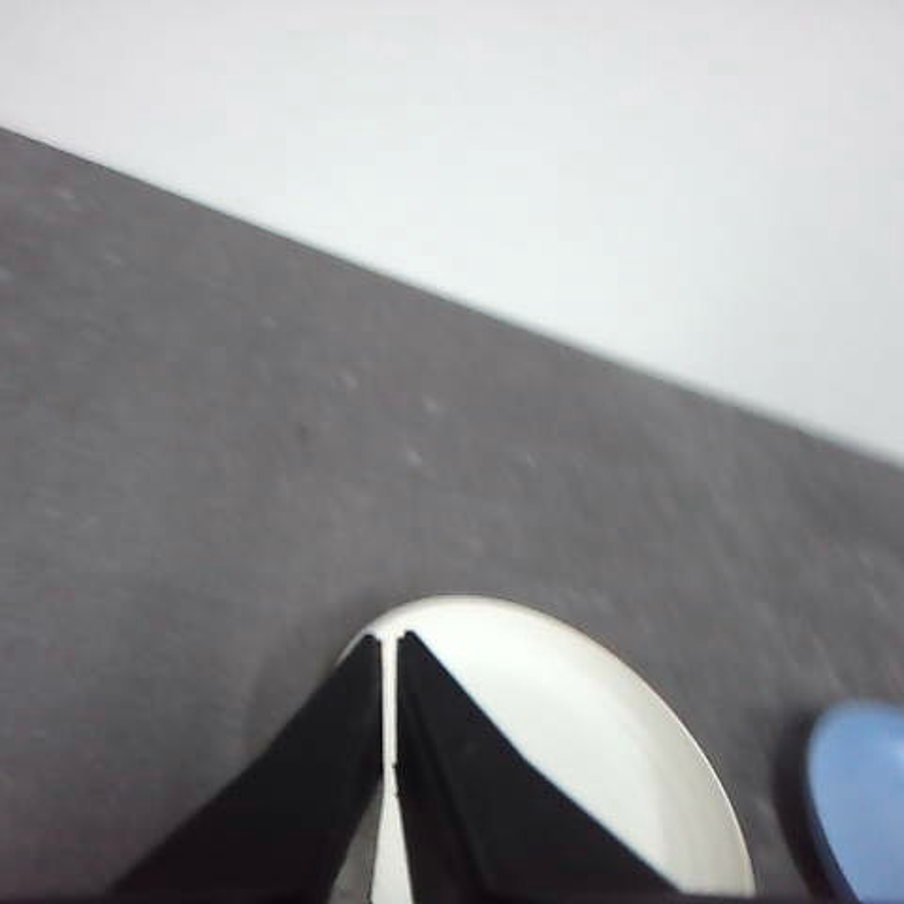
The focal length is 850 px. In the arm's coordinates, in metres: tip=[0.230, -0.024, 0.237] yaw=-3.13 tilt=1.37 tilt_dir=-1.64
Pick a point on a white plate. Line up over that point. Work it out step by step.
White plate: pixel (584, 756)
Going straight down, the gripper lands: below the image
Gap right in the image: about 0.180 m
Gap up in the image: about 0.186 m
Image right, in the arm's axes = (cos(yaw), sin(yaw)) = (cos(-3.13), sin(-3.13)) = (-1.000, -0.012)
Image up, in the arm's axes = (-sin(yaw), cos(yaw)) = (0.012, -1.000)
Move = gap right * image right + gap up * image up = 0.180 * (-1.000, -0.012) + 0.186 * (0.012, -1.000) = (-0.178, -0.188) m
New position = tip + move = (0.230, -0.024) + (-0.178, -0.188) = (0.052, -0.212) m
Distance to move = sqrt((-0.178)^2 + (-0.188)^2) = 0.259 m
Lined up before the move (within 0.02 m)? 0.259 >= 0.02, so no
